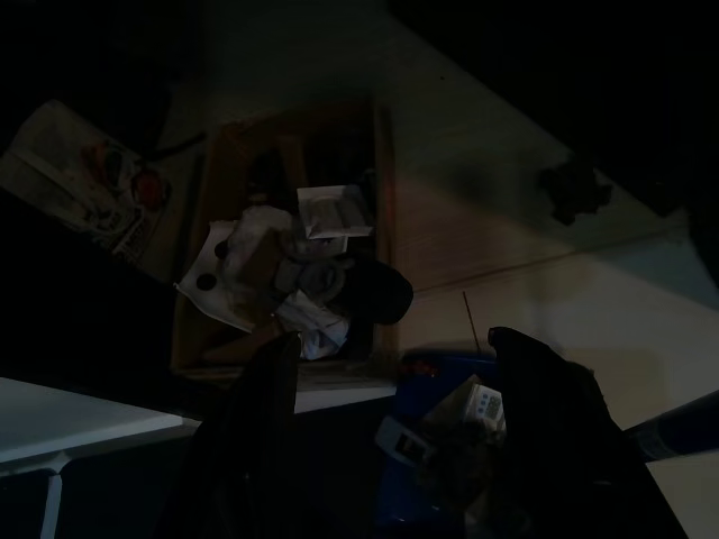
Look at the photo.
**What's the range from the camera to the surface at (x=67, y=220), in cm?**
About 89.6 cm

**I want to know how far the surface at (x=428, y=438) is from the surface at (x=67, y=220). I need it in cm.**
About 78.4 cm

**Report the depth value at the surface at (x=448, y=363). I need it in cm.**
About 70.0 cm

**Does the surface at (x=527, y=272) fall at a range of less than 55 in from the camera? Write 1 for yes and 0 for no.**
1

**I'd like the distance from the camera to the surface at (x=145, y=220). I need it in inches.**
About 38.1 in

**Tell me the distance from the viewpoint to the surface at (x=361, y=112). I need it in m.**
About 0.774 m

